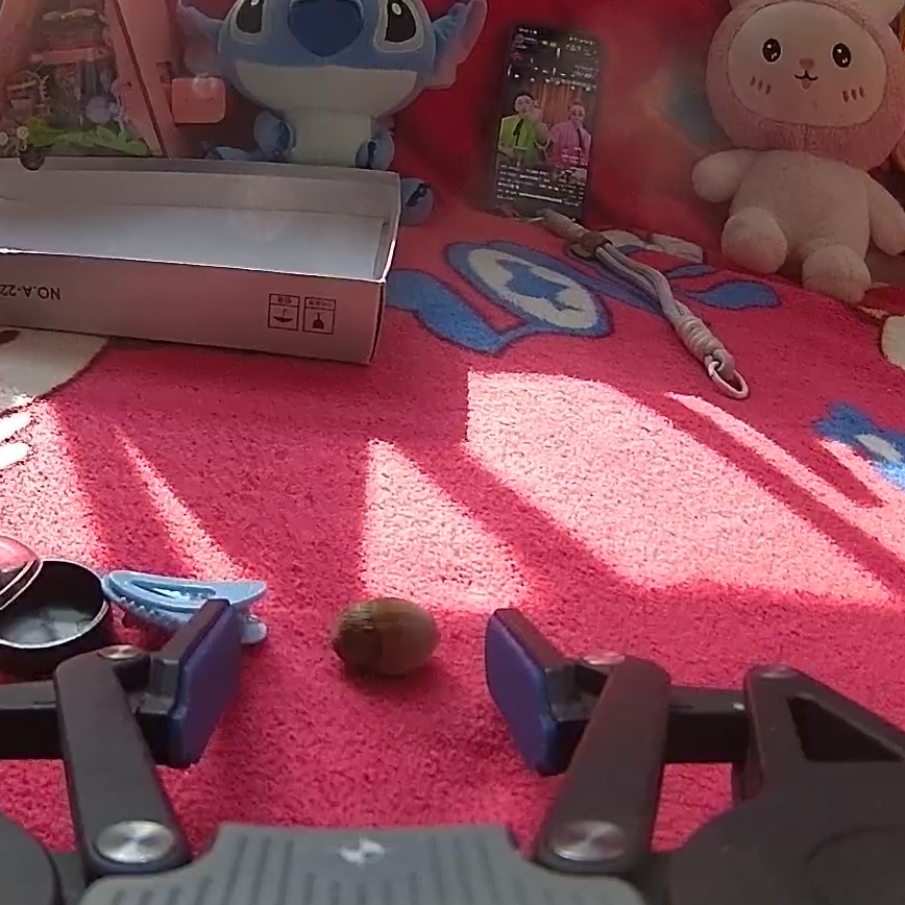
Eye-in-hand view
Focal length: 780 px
Q: Judging by the image, how wide do you think the small brown nut near (x=386, y=639) is?
a) 2.4 cm
b) 4.0 cm
A: a
Q: What is the depth value of the small brown nut near (x=386, y=639)?
a) 26.7 cm
b) 17.0 cm
c) 42.1 cm
A: b
